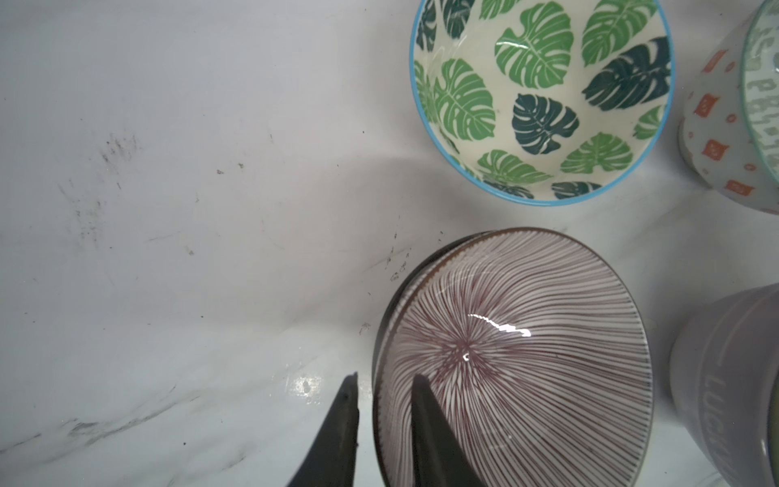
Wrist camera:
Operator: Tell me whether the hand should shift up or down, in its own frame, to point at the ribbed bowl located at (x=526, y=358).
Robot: down
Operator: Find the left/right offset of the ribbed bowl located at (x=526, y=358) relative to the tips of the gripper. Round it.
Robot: right 7 cm
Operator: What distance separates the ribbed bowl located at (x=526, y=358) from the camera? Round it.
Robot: 14 cm
